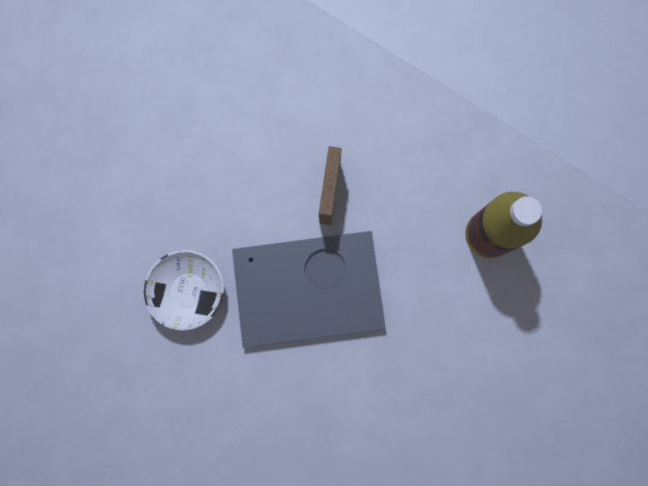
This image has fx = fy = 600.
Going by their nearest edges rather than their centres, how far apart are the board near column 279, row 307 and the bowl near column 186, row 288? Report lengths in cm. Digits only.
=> 1.9
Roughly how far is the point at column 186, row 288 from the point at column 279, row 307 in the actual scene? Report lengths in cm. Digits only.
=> 12.6
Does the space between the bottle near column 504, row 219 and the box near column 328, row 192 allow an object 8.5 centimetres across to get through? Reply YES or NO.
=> YES
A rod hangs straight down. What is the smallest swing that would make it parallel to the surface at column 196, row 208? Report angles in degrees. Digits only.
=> 90
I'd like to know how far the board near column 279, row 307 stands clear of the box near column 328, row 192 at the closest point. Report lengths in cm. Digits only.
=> 1.6
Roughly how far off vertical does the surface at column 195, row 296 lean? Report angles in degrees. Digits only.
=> 90
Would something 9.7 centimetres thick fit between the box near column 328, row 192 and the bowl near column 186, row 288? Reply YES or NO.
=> YES
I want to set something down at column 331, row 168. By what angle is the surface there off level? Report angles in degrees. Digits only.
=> 0
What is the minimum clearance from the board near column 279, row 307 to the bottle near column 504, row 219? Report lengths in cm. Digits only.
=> 12.3
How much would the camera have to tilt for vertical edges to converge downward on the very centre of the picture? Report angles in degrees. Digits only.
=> 9
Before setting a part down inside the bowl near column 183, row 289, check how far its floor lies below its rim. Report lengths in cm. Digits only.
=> 2.4
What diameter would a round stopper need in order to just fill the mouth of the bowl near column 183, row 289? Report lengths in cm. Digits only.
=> 9.7
